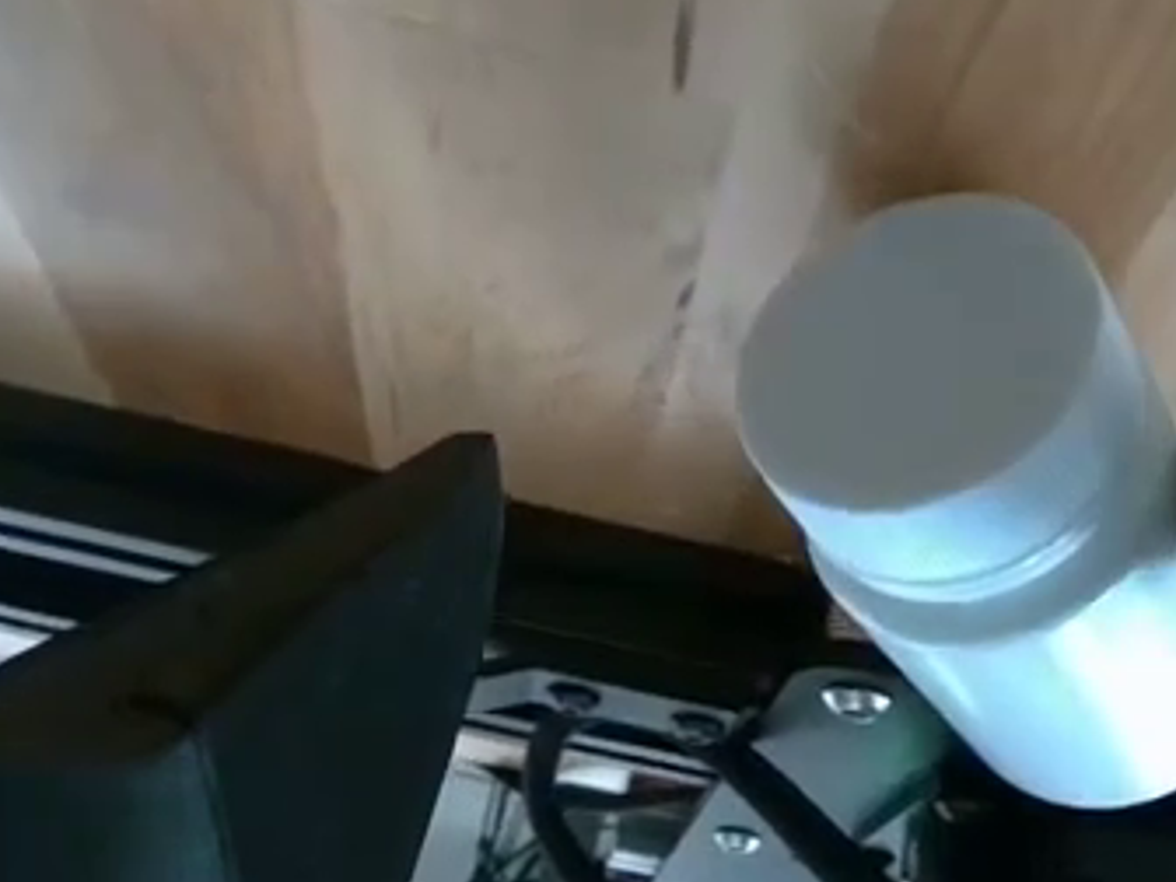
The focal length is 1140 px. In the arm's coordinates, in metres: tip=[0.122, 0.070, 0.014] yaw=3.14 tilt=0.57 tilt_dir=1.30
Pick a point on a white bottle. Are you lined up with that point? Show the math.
White bottle: pixel (964, 442)
Going straight down, the gripper lands at: (868, 474)
Offset right in the picture ≈ 0.008 m
Offset up in the picture ≈ 0.013 m
Picture right, in the arm's axes = (cos(yaw), sin(yaw)) = (cos(3.14), sin(3.14)) = (-1.000, 0.002)
Picture up, in the arm's axes = (-sin(yaw), cos(yaw)) = (-0.002, -1.000)
Move = offset right × picture right + offset up × picture up = 0.008 × (-1.000, 0.002) + 0.013 × (-0.002, -1.000) = (-0.008, -0.013) m
Target = tip + move = (0.122, 0.070) + (-0.008, -0.013) = (0.114, 0.057) m
Length of the move = √((-0.008)² + (-0.013)²) = 0.015 m
Lined up (within 0.02 m)? 0.015 < 0.02, so yes
